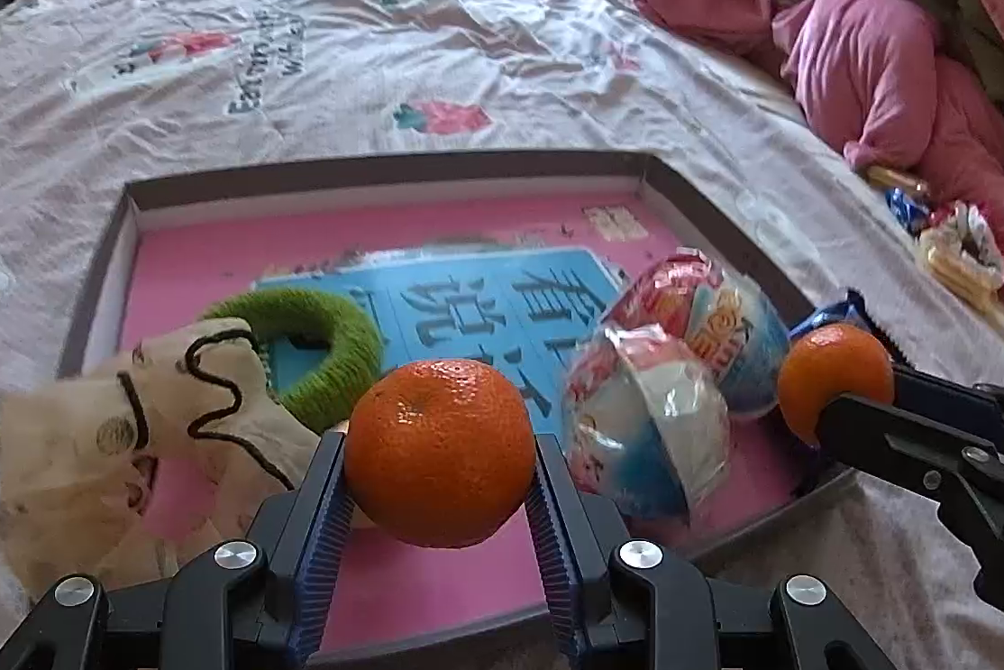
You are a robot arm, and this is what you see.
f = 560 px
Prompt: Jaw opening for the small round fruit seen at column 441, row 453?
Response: 3.7 cm

